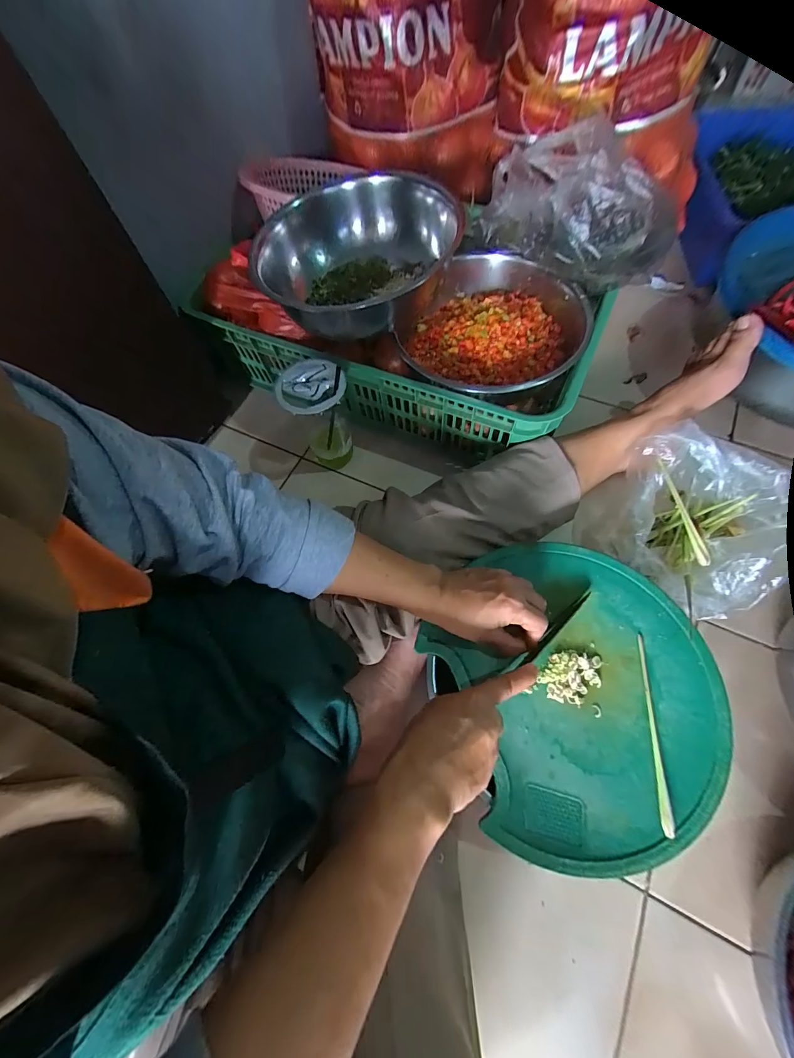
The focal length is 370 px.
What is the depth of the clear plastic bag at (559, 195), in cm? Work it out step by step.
Edges: (496, 165), (672, 246)
Actual span ≈ 23.3 cm
Span in pixels = √((672 − 496)² + (246 − 165)²) = 194 px
Depth = focal length × actual span / span in pixels = 370 × 23.3 / 194 = 44.4 cm
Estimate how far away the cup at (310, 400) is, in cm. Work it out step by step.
Edges: (318, 358), (328, 467)
Actual span ≈ 15.4 cm
Span in pixels = √((328 − 318)² + (467 − 358)²) = 109 px
Depth = focal length × actual span / span in pixels = 370 × 15.4 / 109 = 52.3 cm
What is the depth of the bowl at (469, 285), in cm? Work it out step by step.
Edges: (393, 324), (592, 324)
Actual span ≈ 26.2 cm
Span in pixels = 592 − 393 = 199 px
Depth = focal length × actual span / span in pixels = 370 × 26.2 / 199 = 48.7 cm
